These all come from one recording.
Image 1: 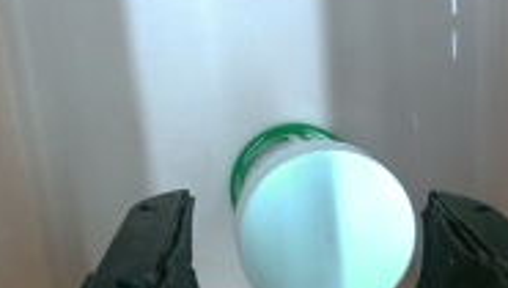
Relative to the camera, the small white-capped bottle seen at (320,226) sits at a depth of 12.5 cm.
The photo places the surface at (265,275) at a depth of 12.5 cm.
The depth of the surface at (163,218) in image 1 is 9.3 cm.
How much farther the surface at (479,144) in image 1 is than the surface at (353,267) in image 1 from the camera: 6.0 cm.
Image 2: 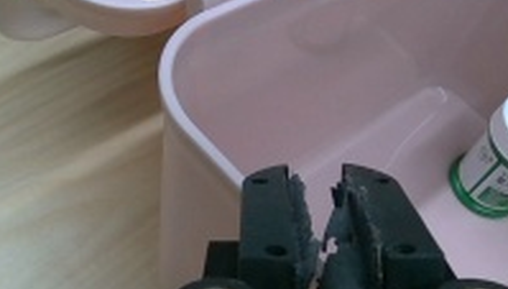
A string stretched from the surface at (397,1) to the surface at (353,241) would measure 14.3 cm.
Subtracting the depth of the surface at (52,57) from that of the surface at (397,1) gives -7.6 cm.
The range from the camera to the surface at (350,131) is 28.3 cm.
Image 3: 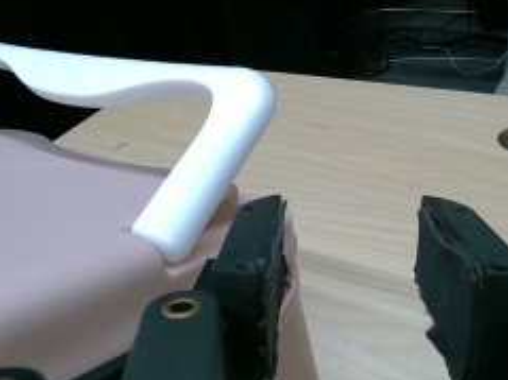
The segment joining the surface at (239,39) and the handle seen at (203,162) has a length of 178.7 cm.
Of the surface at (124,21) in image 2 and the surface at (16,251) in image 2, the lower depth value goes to the surface at (124,21) in image 2.
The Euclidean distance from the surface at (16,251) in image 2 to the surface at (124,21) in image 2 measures 12.4 cm.
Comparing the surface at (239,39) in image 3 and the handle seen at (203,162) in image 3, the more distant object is the surface at (239,39) in image 3.
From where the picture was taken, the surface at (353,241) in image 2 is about 9.2 cm away.
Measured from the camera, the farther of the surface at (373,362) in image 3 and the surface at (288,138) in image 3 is the surface at (288,138) in image 3.
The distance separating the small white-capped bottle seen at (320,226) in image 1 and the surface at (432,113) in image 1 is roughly 7.6 cm.
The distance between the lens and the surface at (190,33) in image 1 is 17.4 cm.
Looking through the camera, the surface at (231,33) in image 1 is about 17.5 cm away.
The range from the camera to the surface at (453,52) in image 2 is 29.5 cm.
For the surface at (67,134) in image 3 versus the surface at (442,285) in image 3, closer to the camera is the surface at (442,285) in image 3.
